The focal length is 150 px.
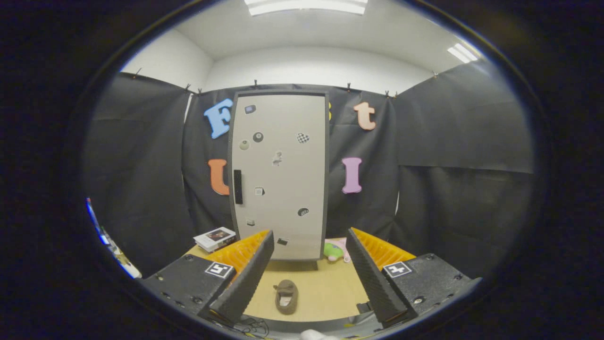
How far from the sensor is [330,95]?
113.8cm

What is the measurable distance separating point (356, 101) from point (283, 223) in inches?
49.36

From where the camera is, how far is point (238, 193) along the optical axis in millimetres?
489

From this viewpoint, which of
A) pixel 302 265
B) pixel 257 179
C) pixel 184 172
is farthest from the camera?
pixel 184 172

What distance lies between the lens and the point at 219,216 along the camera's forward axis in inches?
41.66

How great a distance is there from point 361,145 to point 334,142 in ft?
0.77

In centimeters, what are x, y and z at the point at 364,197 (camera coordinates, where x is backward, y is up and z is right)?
(-121.7, -25.4, 49.6)

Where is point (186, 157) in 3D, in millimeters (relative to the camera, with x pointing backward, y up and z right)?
(-992, 140, -1026)

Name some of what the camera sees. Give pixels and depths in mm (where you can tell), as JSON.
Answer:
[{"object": "dark vertical handle", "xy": [238, 186], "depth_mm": 487}, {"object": "wooden table", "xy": [325, 292]}, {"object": "small brown shoe", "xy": [286, 296]}, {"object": "tall pale shoe cabinet", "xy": [279, 174], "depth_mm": 499}]

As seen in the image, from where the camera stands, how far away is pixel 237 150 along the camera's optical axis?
18.84 inches

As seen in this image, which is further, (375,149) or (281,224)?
(375,149)

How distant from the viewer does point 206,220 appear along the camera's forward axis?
3.420 ft

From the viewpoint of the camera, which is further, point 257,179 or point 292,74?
point 292,74

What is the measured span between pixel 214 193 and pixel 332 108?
4.139 ft

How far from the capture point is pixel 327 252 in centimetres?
76.0

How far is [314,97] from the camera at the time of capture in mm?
489

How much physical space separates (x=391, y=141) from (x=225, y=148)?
4.637 ft

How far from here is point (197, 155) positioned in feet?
3.37
